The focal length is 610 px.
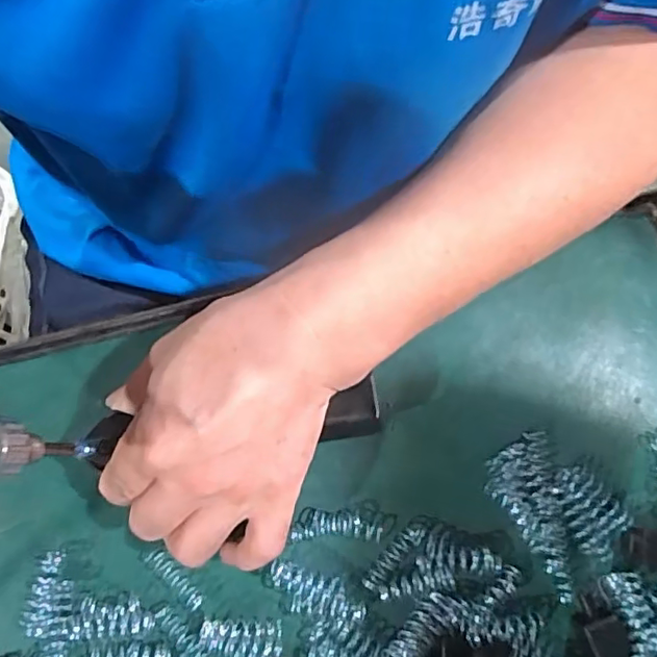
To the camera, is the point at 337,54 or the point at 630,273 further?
the point at 630,273

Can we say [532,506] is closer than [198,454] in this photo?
No

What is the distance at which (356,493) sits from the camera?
327 mm

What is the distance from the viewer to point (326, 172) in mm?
299

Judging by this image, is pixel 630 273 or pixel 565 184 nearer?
pixel 565 184

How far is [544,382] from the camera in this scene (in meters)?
0.350

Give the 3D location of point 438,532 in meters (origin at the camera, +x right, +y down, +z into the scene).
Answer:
(0.058, 0.109, 0.321)

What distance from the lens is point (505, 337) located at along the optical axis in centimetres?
35.2

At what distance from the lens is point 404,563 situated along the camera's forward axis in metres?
0.316

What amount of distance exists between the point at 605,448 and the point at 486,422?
0.066m

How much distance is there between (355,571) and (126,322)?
0.185m

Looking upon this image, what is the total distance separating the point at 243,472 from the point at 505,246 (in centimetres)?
14.5

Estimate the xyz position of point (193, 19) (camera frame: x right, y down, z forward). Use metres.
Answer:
(-0.047, -0.105, 0.213)

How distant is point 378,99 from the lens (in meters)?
0.256

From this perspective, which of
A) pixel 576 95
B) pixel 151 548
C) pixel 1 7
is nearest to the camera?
pixel 1 7

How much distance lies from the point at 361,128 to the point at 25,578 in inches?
11.08

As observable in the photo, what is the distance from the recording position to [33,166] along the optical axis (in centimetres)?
45.6

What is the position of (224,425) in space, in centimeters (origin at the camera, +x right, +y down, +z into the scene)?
(-4.2, 4.0, 24.3)

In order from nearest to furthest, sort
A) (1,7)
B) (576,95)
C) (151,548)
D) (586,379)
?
(1,7)
(576,95)
(151,548)
(586,379)

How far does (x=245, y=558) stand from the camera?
283 millimetres

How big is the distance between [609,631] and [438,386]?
14.7 centimetres

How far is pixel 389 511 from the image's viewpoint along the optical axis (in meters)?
0.326

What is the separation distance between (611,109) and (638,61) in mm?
20
